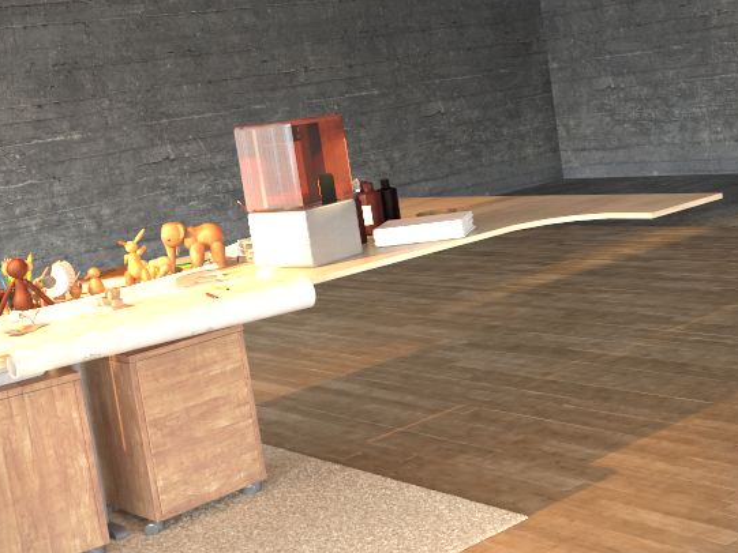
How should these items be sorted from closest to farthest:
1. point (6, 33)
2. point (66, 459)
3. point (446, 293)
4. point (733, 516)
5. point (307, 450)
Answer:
point (733, 516)
point (66, 459)
point (307, 450)
point (446, 293)
point (6, 33)

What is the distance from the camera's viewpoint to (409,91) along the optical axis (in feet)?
38.7

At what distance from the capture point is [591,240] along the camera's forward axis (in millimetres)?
8106

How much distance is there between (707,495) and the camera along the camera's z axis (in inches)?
133

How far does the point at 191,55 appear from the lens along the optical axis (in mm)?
10416

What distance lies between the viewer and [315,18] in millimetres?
11126

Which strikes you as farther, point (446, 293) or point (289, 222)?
point (446, 293)

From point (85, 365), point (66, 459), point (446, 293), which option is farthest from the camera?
point (446, 293)

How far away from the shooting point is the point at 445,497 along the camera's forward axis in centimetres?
370

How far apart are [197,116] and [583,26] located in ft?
14.2

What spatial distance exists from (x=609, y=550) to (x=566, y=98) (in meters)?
10.1

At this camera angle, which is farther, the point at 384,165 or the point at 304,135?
the point at 384,165

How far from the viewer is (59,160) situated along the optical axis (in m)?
9.80

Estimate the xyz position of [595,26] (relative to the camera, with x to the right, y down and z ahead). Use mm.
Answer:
(2345, -2599, 12220)

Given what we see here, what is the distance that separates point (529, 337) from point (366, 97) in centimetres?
627

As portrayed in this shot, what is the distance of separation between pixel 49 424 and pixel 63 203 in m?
6.52

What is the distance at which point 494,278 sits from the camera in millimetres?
7253

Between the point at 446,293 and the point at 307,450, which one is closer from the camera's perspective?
the point at 307,450

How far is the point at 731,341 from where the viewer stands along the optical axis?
194 inches

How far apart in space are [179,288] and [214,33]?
23.4ft

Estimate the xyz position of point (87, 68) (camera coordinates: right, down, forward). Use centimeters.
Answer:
(-225, -168, 990)

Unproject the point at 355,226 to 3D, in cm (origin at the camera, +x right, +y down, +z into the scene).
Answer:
(-4, -16, 389)

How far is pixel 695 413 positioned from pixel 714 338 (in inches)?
40.0
